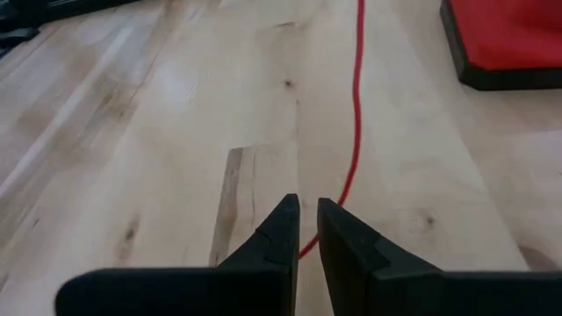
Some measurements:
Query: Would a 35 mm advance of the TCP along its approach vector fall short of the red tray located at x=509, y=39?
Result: yes
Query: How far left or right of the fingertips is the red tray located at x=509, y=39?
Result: right by 110 mm
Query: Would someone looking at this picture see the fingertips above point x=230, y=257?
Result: yes
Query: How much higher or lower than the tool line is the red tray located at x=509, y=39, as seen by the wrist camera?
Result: up by 63 mm
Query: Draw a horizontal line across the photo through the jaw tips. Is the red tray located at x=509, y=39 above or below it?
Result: above
